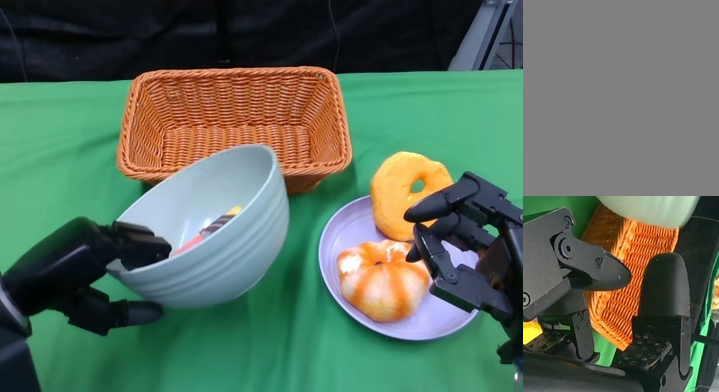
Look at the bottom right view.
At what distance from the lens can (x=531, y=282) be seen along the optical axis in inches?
4.13

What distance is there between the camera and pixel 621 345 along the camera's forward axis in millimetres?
422

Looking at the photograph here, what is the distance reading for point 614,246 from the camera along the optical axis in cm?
35.4

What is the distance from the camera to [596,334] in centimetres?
50.3

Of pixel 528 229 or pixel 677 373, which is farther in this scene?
pixel 677 373

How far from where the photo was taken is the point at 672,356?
0.137 meters

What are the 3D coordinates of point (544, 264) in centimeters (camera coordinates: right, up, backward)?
(-2.9, 1.1, -11.0)

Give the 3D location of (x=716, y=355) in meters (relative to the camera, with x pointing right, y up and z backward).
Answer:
(0.479, -0.307, -1.328)

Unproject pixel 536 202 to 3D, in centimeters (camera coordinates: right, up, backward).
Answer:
(-9.8, 10.6, -34.2)

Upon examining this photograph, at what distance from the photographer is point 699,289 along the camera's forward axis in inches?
37.96

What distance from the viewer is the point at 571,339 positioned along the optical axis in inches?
6.69

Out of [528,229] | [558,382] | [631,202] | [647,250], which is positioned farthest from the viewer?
[647,250]

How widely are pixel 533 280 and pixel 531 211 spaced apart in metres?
0.258

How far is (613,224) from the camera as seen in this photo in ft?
1.271

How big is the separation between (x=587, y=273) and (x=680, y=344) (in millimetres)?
60

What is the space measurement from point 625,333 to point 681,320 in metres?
0.326

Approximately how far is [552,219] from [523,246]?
0.058 feet

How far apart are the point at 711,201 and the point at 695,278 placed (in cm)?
33.8

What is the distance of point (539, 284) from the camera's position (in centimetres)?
10.8

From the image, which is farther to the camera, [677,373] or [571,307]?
[571,307]

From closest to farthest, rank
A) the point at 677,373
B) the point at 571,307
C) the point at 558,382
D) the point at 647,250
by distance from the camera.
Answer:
the point at 558,382, the point at 677,373, the point at 571,307, the point at 647,250

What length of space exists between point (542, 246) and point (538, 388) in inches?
2.28

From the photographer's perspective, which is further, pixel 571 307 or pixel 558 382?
pixel 571 307
